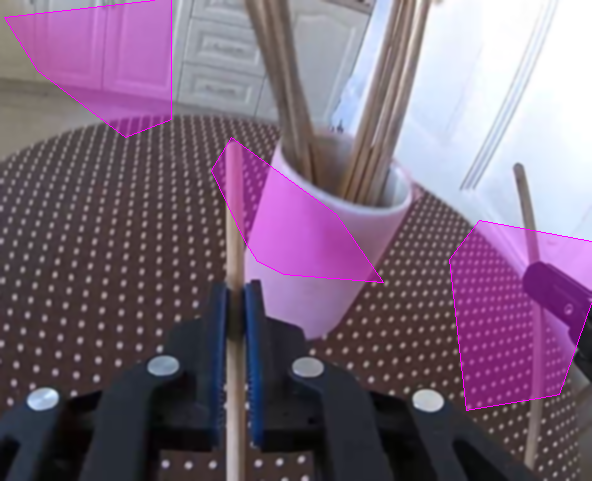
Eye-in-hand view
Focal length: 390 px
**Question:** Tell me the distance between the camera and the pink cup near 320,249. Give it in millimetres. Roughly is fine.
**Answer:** Looks like 198 millimetres.

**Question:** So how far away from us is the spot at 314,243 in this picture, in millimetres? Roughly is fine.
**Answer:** The camera is 196 millimetres from the spot at 314,243.

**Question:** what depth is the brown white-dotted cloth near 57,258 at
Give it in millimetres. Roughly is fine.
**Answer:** Maybe 232 millimetres.

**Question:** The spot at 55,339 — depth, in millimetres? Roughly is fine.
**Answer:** Maybe 193 millimetres.

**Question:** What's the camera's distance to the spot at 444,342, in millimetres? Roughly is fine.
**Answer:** 287 millimetres from the camera.

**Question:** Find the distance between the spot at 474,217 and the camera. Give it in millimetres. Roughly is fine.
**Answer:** Looks like 573 millimetres.

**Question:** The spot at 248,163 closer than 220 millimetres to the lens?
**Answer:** No.

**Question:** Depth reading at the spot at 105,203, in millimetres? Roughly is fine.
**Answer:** The camera is 283 millimetres from the spot at 105,203.

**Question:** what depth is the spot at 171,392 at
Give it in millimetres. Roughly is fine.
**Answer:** Maybe 75 millimetres.

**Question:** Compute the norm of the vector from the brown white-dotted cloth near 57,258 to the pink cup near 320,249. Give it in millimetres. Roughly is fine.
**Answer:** 178 millimetres or so.

